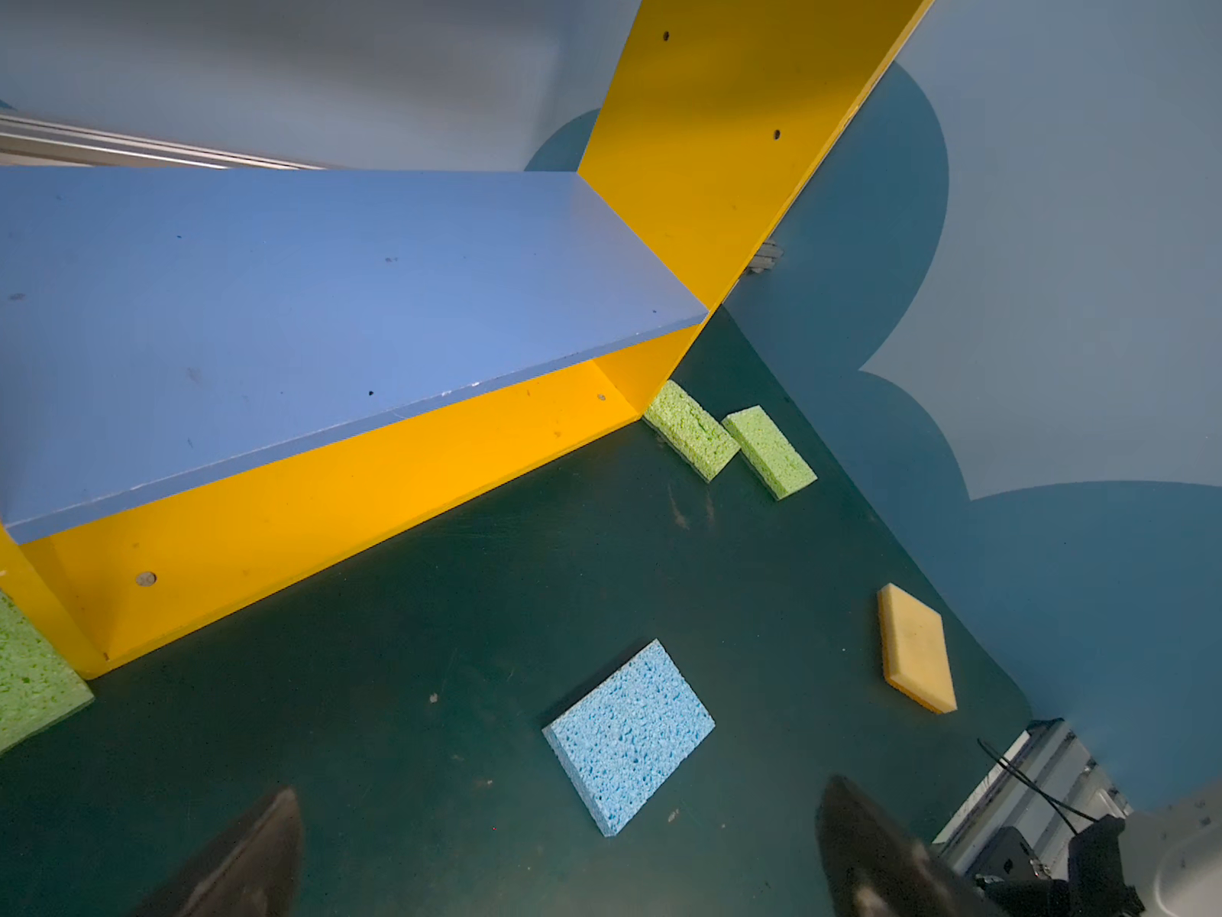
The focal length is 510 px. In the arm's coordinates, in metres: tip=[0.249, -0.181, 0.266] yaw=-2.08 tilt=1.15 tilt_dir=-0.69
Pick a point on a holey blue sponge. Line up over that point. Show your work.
Holey blue sponge: at (638, 724)
Spot straight below the gripper: (375, 881)
Error right in the image ~ 0.165 m
Error up in the image ~ 0.089 m
Image right, in the arm's axes = (cos(yaw), sin(yaw)) = (cos(-2.08), sin(-2.08)) = (-0.487, -0.873)
Image up, in the arm's axes = (-sin(yaw), cos(yaw)) = (0.873, -0.487)
Move = error right * image right + error up * image up = 0.165 * (-0.487, -0.873) + 0.089 * (0.873, -0.487) = (-0.003, -0.187) m
Goal = tip + move = (0.249, -0.181) + (-0.003, -0.187) = (0.246, -0.368) m
Length of the move = sqrt((-0.003)**2 + (-0.187)**2) = 0.187 m
Already lined up (within 0.02 m)? 0.187 >= 0.02, so no
